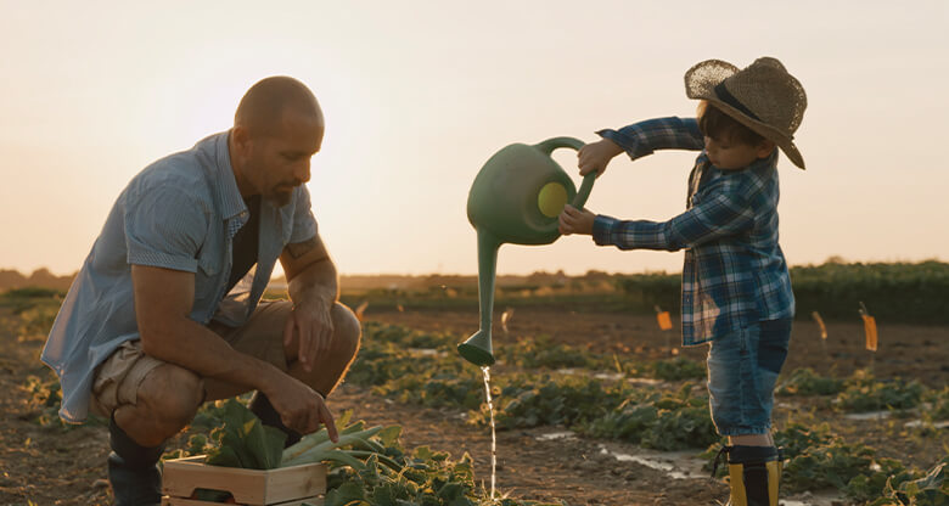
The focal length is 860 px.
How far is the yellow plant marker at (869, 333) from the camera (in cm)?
609.4
